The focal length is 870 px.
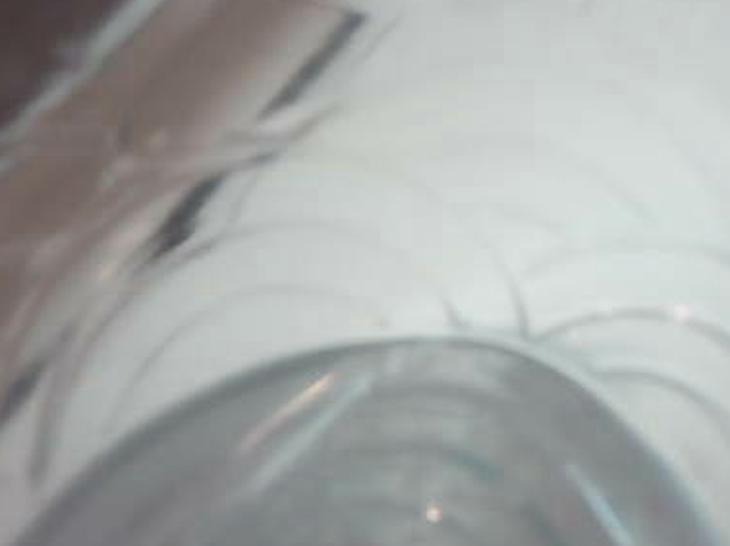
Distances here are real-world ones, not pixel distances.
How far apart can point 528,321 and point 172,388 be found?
129 millimetres

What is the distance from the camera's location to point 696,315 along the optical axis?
0.784 feet

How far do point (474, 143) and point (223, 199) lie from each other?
4.23 inches

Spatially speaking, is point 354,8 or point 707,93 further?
point 354,8

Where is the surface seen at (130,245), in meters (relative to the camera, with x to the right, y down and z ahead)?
(-0.095, -0.010, 0.374)

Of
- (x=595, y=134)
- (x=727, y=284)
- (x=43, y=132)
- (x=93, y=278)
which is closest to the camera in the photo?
(x=727, y=284)

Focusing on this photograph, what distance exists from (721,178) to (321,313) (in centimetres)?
13.8

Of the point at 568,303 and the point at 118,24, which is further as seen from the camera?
the point at 118,24

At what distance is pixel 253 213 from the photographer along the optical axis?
35.3cm

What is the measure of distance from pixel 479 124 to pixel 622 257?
89mm

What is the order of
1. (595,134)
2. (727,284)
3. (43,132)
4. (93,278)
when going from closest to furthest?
(727,284)
(595,134)
(93,278)
(43,132)

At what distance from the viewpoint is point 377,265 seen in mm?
306

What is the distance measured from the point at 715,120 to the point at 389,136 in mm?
123

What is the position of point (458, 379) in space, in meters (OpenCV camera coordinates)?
(0.029, 0.033, 0.266)

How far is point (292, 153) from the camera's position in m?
0.364

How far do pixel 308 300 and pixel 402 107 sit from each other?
0.302 feet

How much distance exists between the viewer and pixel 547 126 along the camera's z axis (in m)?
0.310

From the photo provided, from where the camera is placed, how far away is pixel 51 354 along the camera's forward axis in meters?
0.353

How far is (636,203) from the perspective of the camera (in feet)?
0.894

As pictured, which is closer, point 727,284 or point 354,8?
point 727,284

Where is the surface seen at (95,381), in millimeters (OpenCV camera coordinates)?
(-98, 40, 334)

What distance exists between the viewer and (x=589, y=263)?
0.874 ft

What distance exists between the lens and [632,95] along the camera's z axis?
301 mm
